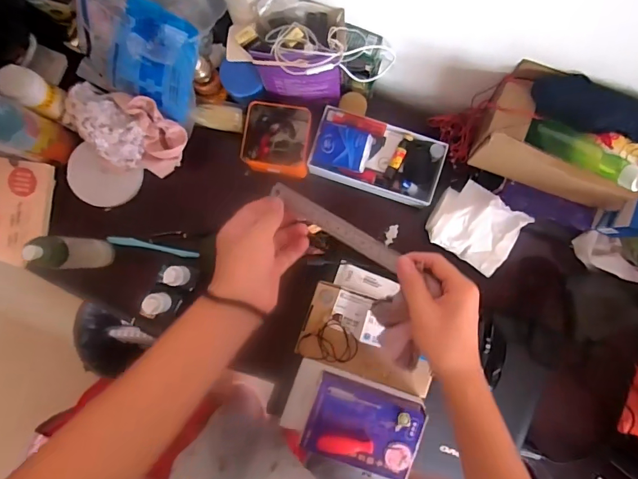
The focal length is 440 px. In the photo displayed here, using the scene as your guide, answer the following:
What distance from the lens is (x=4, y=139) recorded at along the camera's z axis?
0.579 meters

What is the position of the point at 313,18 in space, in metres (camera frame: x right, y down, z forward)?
(-0.006, -0.278, 0.555)

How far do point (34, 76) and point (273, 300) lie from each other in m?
0.504

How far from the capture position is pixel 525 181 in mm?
590

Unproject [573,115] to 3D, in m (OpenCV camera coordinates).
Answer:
(0.284, -0.139, 0.466)

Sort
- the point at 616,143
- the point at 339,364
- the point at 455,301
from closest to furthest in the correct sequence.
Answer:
1. the point at 455,301
2. the point at 616,143
3. the point at 339,364

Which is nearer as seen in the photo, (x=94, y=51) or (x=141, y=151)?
(x=94, y=51)

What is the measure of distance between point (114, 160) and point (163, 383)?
433 mm

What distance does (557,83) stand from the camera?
1.540 feet

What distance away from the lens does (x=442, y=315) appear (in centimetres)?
38.7

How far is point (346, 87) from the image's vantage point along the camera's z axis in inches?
26.23

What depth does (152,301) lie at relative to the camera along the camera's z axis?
53.7 cm

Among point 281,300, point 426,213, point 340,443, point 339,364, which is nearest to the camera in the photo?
point 340,443

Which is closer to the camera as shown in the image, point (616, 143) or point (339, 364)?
point (616, 143)

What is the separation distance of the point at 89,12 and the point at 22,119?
0.164 meters

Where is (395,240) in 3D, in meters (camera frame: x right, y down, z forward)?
(0.121, 0.001, 0.684)

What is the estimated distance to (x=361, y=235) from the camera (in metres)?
0.446

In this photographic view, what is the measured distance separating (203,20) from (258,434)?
0.622 meters

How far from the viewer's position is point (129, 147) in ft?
2.195

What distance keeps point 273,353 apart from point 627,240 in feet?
1.921

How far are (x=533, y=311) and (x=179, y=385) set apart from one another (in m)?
0.526

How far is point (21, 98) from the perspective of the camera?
626 millimetres
